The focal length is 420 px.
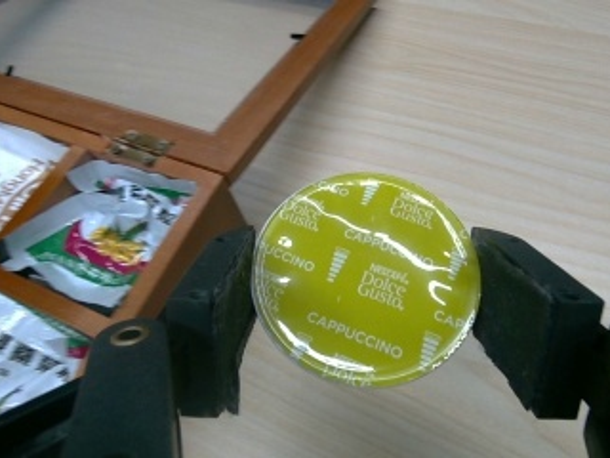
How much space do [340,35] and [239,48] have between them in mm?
81

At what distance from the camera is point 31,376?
0.476 ft

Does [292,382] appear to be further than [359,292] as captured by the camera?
Yes

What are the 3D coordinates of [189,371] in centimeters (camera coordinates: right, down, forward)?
(-1.9, 2.4, 7.0)

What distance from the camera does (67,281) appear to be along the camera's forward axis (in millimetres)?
150

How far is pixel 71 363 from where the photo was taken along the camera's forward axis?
0.137 m

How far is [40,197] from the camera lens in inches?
6.57

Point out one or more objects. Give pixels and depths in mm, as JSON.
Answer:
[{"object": "capsule", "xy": [366, 279], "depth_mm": 85}]

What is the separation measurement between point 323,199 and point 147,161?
10.6 centimetres

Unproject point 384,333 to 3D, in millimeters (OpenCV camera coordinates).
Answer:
(16, 21, 83)

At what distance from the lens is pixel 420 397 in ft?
0.530

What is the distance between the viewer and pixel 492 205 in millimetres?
198

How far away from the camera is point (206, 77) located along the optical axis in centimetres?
26.7

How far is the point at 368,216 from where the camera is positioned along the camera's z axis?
0.287 feet

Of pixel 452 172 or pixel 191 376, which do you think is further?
pixel 452 172

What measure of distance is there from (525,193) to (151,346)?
7.55 inches

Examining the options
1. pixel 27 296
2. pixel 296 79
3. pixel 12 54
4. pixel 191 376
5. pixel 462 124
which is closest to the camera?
pixel 191 376
